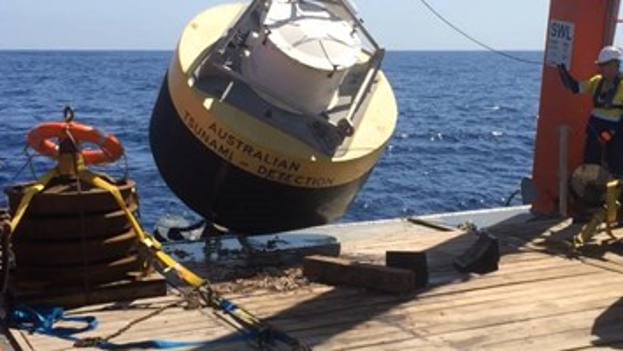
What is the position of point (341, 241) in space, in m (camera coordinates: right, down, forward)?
(0.27, 0.59, 9.59)

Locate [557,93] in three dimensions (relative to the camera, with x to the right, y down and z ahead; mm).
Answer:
(2557, -848, 10899)

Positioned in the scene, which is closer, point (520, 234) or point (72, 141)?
point (72, 141)

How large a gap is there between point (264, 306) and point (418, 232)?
305 centimetres

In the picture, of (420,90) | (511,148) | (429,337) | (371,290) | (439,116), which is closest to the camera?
(429,337)

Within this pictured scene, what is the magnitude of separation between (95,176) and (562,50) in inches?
214

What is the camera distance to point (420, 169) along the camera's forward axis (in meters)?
25.8

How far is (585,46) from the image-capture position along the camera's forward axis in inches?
423

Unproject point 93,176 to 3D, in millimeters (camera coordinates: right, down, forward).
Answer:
(-1527, 5, 7457)

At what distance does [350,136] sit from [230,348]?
11.4ft

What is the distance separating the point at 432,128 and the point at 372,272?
102ft

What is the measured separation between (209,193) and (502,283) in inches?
102

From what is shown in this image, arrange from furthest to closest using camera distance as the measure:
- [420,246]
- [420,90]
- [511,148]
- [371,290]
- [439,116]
1. [420,90]
2. [439,116]
3. [511,148]
4. [420,246]
5. [371,290]

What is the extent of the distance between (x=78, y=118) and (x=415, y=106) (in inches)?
801

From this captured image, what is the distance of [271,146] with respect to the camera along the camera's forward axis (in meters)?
8.65

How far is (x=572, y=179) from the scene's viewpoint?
32.7 feet

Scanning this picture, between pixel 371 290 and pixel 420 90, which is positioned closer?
pixel 371 290

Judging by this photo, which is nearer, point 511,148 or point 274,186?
point 274,186

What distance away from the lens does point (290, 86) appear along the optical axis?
9.15m

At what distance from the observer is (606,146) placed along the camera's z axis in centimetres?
1020

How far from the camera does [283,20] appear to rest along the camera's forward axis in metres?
9.67

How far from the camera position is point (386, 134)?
9627 millimetres

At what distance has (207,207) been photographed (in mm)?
9100
